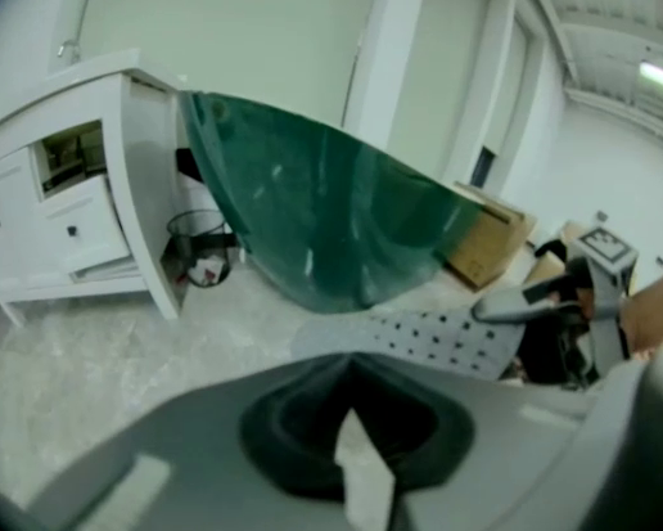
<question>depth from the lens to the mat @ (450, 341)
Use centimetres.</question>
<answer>About 19.0 centimetres from the camera.</answer>
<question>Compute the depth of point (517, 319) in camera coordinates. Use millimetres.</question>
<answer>Somewhere near 136 millimetres.</answer>
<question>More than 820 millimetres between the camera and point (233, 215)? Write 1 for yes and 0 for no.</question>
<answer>0</answer>
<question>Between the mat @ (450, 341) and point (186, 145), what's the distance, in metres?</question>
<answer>It comes to 1.063 metres.</answer>
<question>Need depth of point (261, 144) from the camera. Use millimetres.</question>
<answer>Point (261, 144) sits about 256 millimetres away.</answer>
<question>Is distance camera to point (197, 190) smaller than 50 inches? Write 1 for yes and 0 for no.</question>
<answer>1</answer>
